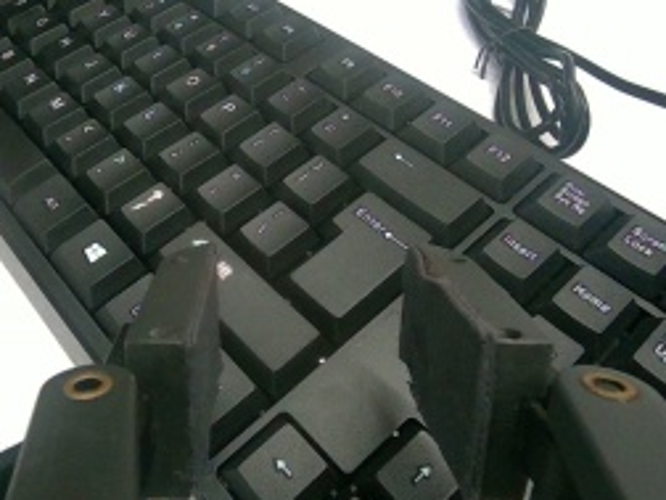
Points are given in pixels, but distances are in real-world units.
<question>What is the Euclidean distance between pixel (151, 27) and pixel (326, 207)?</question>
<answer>Roughly 107 mm.</answer>
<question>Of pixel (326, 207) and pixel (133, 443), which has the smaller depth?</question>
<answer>Pixel (133, 443).</answer>
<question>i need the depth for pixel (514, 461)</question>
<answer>Roughly 77 mm.</answer>
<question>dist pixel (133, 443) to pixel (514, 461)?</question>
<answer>Roughly 49 mm.</answer>
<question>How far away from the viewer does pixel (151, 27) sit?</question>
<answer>Roughly 202 mm.</answer>
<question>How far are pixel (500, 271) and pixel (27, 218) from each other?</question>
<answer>Roughly 124 mm.</answer>
